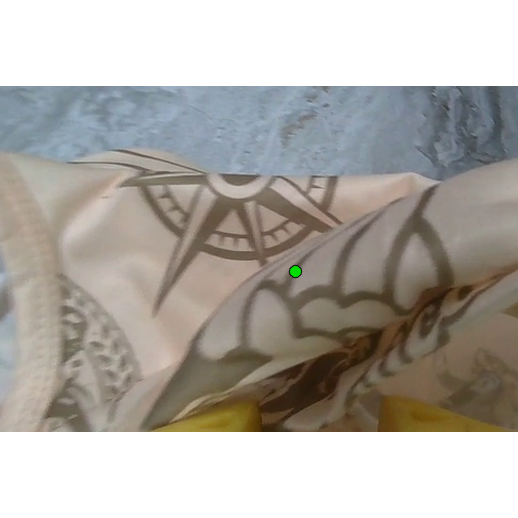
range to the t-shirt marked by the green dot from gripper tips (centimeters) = 3.7
